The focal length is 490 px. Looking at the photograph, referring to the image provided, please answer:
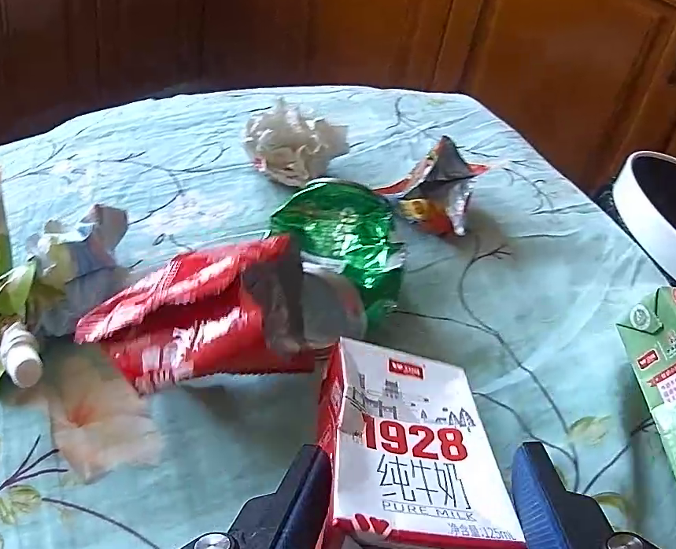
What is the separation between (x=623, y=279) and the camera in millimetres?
280

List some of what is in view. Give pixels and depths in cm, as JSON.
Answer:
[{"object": "tablecloth", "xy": [48, 523], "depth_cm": 14.6}, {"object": "small torn wrapper", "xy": [441, 189], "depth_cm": 28.1}, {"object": "red snack bag", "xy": [190, 318], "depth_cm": 16.7}, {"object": "crumpled tissue", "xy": [292, 141], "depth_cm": 30.1}, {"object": "green foil wrapper", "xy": [347, 240], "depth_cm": 23.8}]

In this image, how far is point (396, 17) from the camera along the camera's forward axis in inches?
35.01

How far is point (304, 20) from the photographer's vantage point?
1082 mm

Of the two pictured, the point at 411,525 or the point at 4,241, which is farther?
the point at 4,241

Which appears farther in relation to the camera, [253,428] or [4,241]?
[4,241]

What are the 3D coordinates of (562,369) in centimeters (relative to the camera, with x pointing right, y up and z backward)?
(10.9, -4.5, -21.7)

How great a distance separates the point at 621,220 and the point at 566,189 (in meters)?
0.050

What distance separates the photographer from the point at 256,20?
3.946 ft

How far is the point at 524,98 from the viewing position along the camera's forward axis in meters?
0.771

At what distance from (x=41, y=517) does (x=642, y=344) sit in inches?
10.04

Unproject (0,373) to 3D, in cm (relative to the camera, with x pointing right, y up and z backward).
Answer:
(-16.0, -3.9, -18.3)

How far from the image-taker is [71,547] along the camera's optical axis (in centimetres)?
14.0

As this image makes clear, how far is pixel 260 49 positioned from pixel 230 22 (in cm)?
16.6

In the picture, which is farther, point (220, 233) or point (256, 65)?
point (256, 65)

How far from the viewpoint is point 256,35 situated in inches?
48.51

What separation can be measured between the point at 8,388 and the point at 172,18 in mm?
1449

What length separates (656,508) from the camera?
0.164 metres
